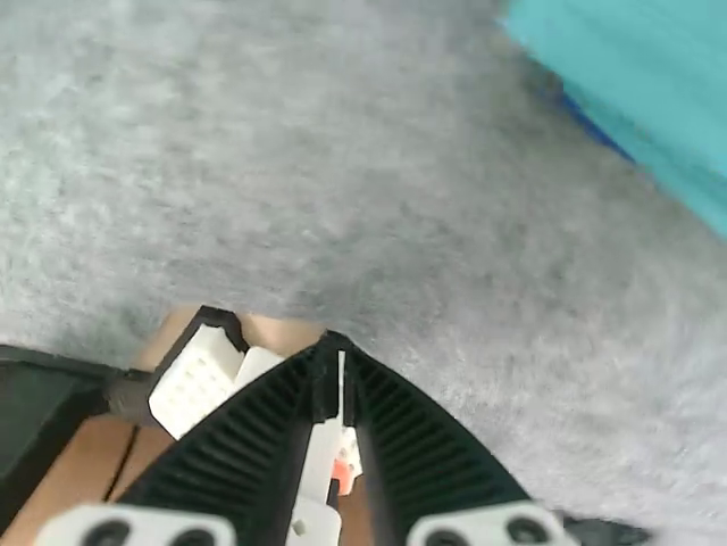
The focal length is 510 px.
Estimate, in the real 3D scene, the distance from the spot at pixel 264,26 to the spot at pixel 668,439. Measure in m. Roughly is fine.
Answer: The spot at pixel 264,26 and the spot at pixel 668,439 are 0.23 meters apart.
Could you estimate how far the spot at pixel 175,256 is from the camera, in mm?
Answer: The camera is separated from the spot at pixel 175,256 by 199 millimeters.
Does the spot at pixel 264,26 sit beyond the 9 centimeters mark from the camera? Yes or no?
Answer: yes
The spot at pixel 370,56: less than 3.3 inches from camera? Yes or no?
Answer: no
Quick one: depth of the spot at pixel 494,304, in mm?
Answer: The spot at pixel 494,304 sits 191 millimeters from the camera.
